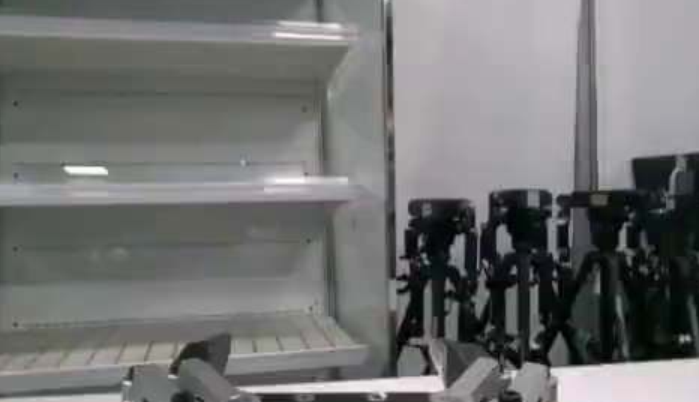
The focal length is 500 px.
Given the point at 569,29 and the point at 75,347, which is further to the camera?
the point at 569,29

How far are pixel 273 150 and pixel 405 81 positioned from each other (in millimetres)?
602

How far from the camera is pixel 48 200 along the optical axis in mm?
948

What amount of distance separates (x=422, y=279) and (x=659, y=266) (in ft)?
2.266

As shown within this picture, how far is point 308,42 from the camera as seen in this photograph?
1.175 meters

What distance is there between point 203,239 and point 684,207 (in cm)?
141.2

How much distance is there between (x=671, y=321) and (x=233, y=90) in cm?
141.5

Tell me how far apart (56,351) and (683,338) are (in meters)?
1.549

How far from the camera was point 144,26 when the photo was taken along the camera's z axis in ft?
3.573

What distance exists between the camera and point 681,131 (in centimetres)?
217.0

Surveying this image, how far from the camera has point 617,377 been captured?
29.27 inches

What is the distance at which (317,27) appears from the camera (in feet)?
3.854

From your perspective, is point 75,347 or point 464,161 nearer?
point 75,347

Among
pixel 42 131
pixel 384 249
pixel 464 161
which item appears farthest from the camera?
pixel 464 161

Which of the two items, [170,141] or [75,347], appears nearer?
[75,347]

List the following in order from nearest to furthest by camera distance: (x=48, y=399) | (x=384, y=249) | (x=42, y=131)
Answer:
(x=48, y=399), (x=384, y=249), (x=42, y=131)

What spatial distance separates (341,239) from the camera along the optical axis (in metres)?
1.328

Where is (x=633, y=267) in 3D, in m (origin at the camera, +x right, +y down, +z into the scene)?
(0.818, 0.196, 1.505)

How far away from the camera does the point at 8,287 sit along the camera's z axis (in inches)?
47.85

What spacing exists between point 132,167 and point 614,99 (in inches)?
72.09

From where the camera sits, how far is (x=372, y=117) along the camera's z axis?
3.559 ft

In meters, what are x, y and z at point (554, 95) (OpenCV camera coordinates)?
(0.778, -0.402, 2.003)

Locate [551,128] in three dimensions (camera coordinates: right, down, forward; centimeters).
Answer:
(76.5, -27.5, 199.3)
